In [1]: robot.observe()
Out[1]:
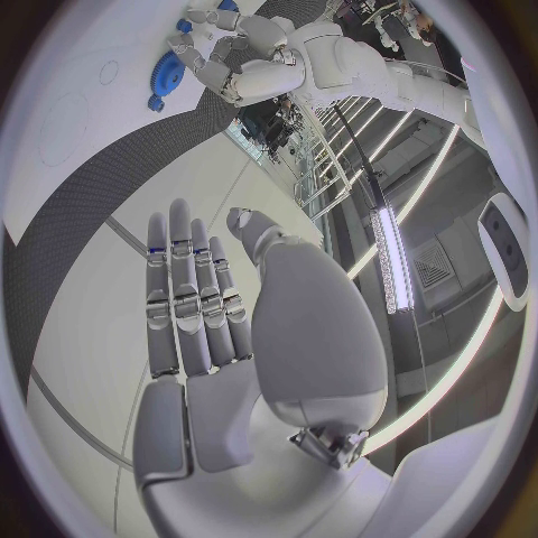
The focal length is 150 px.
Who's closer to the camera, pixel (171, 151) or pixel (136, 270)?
Pixel (171, 151).

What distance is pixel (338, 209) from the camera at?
3.220 m.

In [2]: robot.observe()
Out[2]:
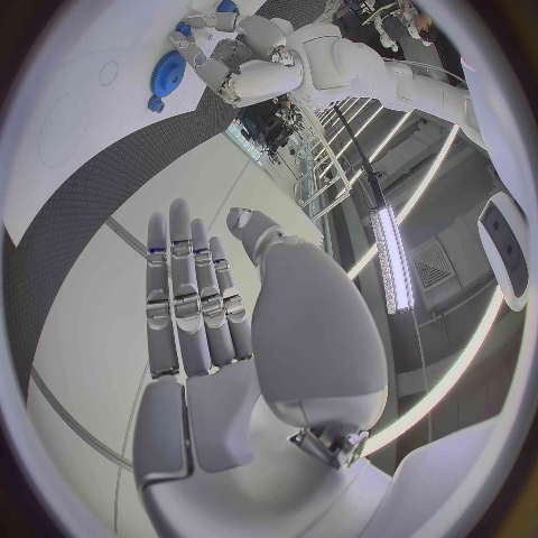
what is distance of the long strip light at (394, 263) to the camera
0.502 m.

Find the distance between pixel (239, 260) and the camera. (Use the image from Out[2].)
1.148 m.

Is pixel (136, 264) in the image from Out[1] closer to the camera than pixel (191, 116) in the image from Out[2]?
No.

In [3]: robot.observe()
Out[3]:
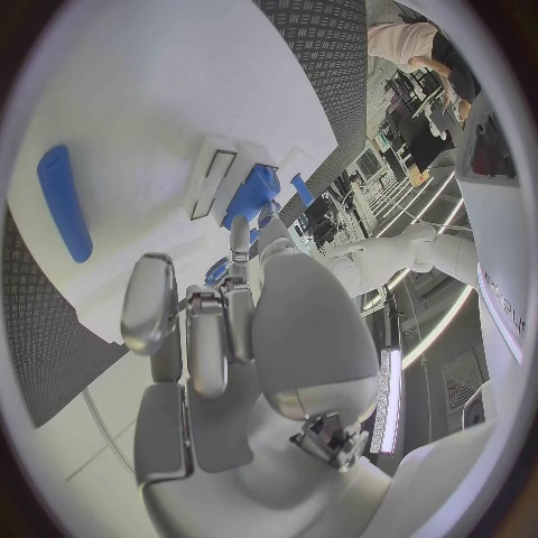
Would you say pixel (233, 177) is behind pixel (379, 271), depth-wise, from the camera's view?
No.

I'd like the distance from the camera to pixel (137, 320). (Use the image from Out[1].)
0.732 m.

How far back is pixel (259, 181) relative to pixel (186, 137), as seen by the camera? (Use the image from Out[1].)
0.883 m.

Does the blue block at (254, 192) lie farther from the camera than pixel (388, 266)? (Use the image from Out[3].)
No.

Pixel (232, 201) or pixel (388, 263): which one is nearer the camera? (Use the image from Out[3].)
Pixel (232, 201).

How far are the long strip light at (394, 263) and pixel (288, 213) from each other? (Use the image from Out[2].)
0.979 m.

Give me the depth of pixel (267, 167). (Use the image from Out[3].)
0.112 m.

